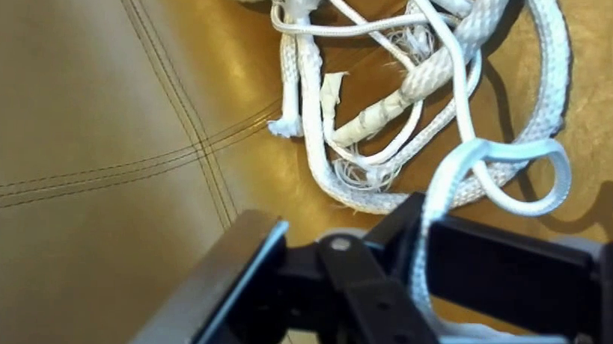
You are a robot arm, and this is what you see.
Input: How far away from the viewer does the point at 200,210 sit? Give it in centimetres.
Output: 39.5 cm
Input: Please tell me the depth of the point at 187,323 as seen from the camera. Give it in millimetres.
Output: 100 mm
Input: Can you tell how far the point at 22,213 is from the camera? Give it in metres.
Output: 0.327 m
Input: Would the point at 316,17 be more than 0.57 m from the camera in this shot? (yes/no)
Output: No
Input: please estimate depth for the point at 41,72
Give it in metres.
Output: 0.363 m
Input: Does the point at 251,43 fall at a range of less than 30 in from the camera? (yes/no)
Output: Yes
